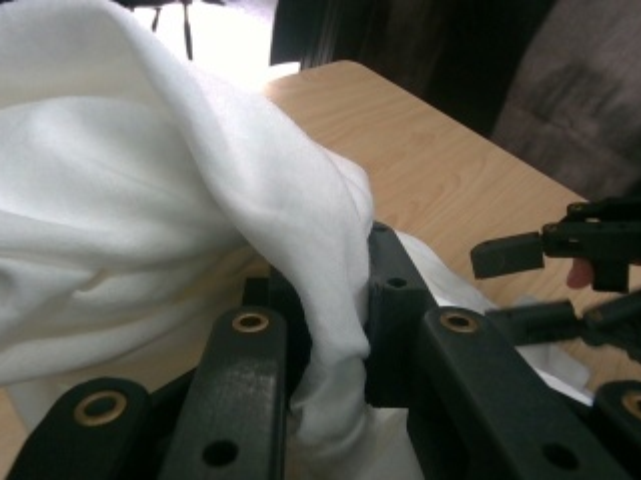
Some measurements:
The cloth seen at (67, 181): less than 0.03 meters from camera? Nope
Which sits further from the lens, pixel (627, 119) or pixel (473, 37)? Answer in a sentence. Ranking pixel (473, 37) and pixel (627, 119) by depth, the farther comes out as pixel (473, 37).
What depth would a depth sensor at the camera report for pixel (295, 359)? Report lengths in meters. Roughly is fine. Answer in a sentence. Relative to the camera, pixel (295, 359) sits at a depth of 0.08 meters.
Need depth of pixel (547, 237) from the camera. Report lengths in meters. Roughly is fine. Tell me briefly. The distance from the camera to pixel (547, 237) is 0.27 meters.
Checking: how far is pixel (585, 451) from my camera right now? Report lengths in meters. Roughly is fine. Tell me briefly. Pixel (585, 451) lies at roughly 0.05 meters from the camera.
Where along the depth axis is pixel (367, 355), counting from the camera? Report lengths in meters. Roughly is fine. Tell me briefly. The scene depth at pixel (367, 355) is 0.08 meters.
